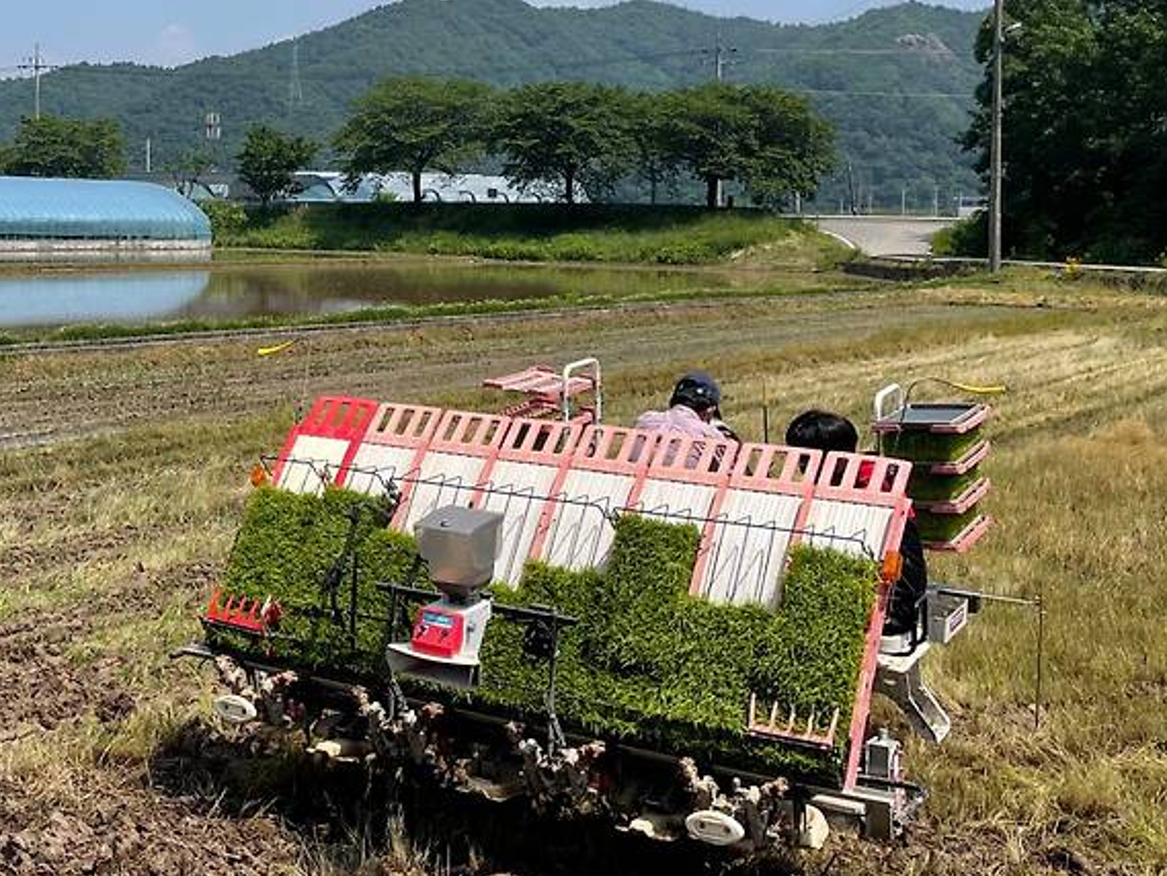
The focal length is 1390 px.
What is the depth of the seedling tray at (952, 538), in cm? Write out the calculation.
Opposite edges: (919, 527), (990, 522)
True size ≈ 32.8 cm
Apparent size = sqrt((990 - 919)^2 + (527 - 522)^2) = 71 px
Distance from the camera = focal length * true size / apparent size = 1390 * 32.8 / 71 = 642.1 cm
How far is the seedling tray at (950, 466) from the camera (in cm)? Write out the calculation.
Opposite edges: (916, 468), (990, 443)
True size ≈ 34.7 cm
Apparent size = sqrt((990 - 916)^2 + (468 - 443)^2) = 78 px
Distance from the camera = focal length * true size / apparent size = 1390 * 34.7 / 78 = 618.4 cm
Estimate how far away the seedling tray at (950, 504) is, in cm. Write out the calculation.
Opposite edges: (918, 510), (990, 482)
True size ≈ 34.9 cm
Apparent size = sqrt((990 - 918)^2 + (510 - 482)^2) = 77 px
Distance from the camera = focal length * true size / apparent size = 1390 * 34.9 / 77 = 630.0 cm
